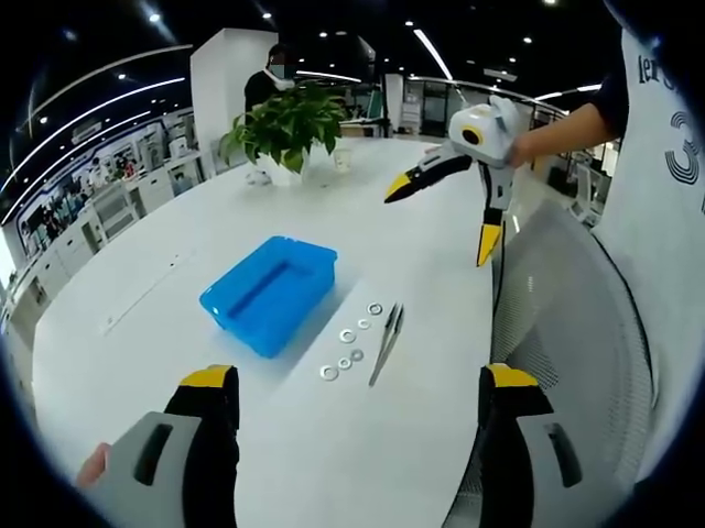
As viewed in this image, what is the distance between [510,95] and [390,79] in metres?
3.116

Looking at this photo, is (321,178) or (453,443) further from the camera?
(321,178)

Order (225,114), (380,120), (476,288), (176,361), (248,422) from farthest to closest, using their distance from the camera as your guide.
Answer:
(225,114)
(380,120)
(476,288)
(176,361)
(248,422)

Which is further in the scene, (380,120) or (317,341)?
(380,120)

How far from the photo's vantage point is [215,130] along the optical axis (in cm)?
234.5

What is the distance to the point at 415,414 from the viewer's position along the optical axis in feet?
0.635

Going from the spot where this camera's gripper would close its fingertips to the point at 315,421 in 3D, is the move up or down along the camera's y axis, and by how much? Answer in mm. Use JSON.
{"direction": "down", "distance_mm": 97}

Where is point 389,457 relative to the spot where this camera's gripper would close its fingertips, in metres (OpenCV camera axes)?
(0.029, 0.120, 0.044)

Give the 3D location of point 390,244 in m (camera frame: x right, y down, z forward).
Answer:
(0.067, -0.039, 0.432)

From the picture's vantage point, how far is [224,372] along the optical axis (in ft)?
0.284

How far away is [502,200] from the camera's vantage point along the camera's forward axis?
0.272 meters

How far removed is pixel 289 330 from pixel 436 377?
18.1 cm

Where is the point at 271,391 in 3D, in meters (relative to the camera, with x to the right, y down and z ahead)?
(-0.091, 0.138, 0.215)

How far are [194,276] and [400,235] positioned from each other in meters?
0.416

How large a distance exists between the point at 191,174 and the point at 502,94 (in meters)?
6.831

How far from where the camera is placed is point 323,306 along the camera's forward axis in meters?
0.315

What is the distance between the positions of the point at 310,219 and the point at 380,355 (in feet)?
1.200

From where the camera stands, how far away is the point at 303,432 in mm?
180

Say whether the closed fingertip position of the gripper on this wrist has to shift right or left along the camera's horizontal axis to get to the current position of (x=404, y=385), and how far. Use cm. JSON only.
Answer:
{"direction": "right", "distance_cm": 5.0}

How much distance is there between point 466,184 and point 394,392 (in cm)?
77.1

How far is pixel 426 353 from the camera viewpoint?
0.251 metres

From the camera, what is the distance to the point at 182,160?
7.116ft

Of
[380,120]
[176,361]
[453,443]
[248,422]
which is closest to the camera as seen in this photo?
[453,443]

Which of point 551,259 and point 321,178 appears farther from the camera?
point 321,178

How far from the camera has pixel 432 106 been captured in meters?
4.644

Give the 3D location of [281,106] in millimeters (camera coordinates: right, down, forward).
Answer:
(-218, -472, 544)

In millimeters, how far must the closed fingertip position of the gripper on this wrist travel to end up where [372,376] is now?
133
